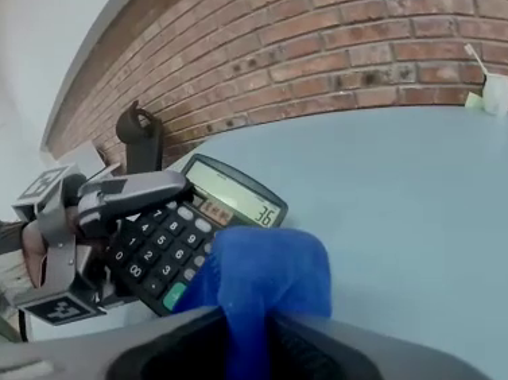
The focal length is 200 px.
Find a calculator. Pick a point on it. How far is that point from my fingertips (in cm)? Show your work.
Where the fingertips would meet: pixel (237, 302), depth ≈ 10.7 cm
Calculator: pixel (156, 252), depth ≈ 16.7 cm
Ahead = object depth - fingertip depth = 16.7 - 10.7 = 6.0 cm
Right of the fingertips ≈ -7.4 cm
Down from the fingertips ≈ -1.3 cm
Distance = sqrt(ahead^2 + right^2 + down^2) = sqrt(6.0^2 + (-7.4)^2 + (-1.3)^2) = 9.6 cm
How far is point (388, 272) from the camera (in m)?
0.16
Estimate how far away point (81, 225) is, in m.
0.16
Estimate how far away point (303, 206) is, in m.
0.27
